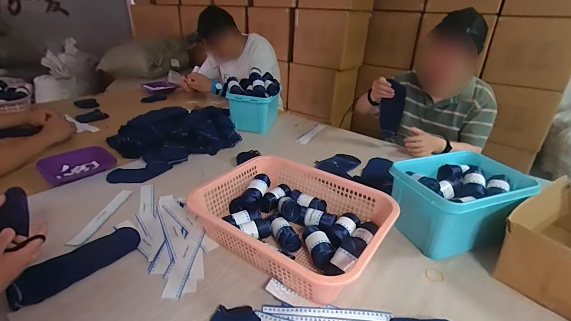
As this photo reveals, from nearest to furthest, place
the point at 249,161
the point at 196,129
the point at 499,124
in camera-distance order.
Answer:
the point at 249,161, the point at 196,129, the point at 499,124

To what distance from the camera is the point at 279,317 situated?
50.5cm

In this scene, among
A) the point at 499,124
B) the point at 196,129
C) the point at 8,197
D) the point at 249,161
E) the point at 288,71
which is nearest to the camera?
the point at 8,197

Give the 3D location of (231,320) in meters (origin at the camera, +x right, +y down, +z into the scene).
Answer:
(-0.089, 0.264, 0.497)

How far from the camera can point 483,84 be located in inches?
50.13

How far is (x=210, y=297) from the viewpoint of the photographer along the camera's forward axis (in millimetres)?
544

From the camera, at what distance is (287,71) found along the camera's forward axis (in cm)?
277.7

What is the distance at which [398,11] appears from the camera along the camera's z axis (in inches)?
96.44

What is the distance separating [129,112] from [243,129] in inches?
29.94

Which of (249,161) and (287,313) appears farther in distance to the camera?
(249,161)

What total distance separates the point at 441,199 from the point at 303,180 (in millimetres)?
323

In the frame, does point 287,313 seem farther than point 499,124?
No

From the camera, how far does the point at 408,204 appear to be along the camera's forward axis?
0.69m

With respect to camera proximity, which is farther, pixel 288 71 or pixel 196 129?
pixel 288 71

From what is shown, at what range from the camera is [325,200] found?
29.89 inches

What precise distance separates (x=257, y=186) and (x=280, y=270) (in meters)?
0.22

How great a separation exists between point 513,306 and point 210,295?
21.66 inches

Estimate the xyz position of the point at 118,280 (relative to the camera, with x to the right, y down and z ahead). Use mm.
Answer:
(-321, 229, 577)

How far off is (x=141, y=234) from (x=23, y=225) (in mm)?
212

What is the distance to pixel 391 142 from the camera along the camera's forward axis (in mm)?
1279

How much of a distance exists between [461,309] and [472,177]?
0.31 metres

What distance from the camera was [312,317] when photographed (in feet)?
1.65

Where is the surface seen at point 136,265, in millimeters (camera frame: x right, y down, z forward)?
(-301, 212, 608)
